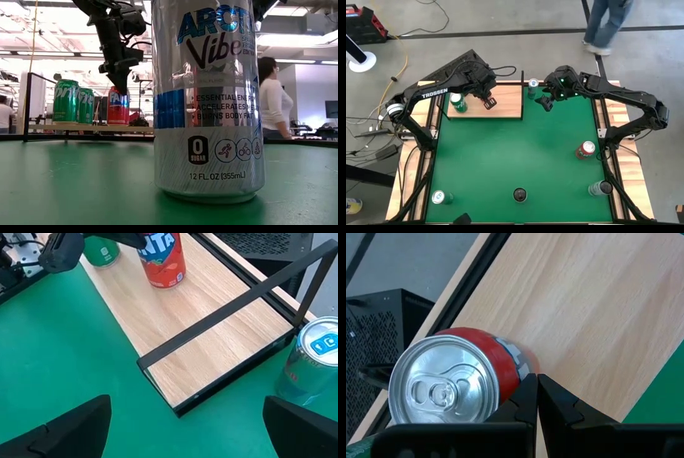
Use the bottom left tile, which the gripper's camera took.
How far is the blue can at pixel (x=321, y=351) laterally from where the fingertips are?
Right: 0.130 m

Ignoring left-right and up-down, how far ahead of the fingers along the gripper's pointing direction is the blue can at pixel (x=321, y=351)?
Approx. 0.114 m

